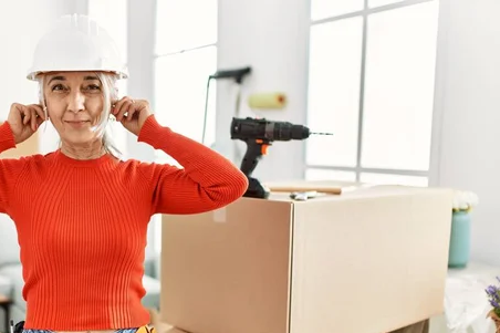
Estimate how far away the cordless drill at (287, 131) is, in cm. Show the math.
Opposite edges: (230, 133), (332, 133)
Real span ≈ 25.2 cm
Apparent span = 332 - 230 = 102 px
Focal length ≈ 600 px
Depth = focal length * real span / apparent span = 600 * 25.2 / 102 = 148.2 cm
